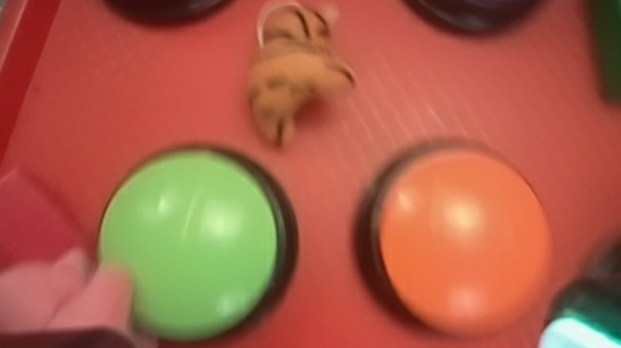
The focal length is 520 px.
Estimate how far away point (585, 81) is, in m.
0.265
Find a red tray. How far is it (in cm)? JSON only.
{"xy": [87, 90], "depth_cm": 24.1}
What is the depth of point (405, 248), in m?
0.215
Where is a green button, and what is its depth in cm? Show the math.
Position in the image: (193, 222)
Edges: (149, 162), (238, 320)
Span in the image = √((238 − 149)² + (320 − 162)²) = 181 px
Physical span ≈ 7.4 cm
Depth = focal length × physical span / span in the image = 520 × 7.4 / 181 = 21.3 cm
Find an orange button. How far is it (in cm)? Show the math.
Position in the image: (462, 232)
Edges: (420, 155), (505, 325)
Span in the image = √((505 − 420)² + (325 − 155)²) = 190 px
Physical span ≈ 8.0 cm
Depth = focal length × physical span / span in the image = 520 × 8.0 / 190 = 21.9 cm
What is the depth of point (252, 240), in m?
0.210
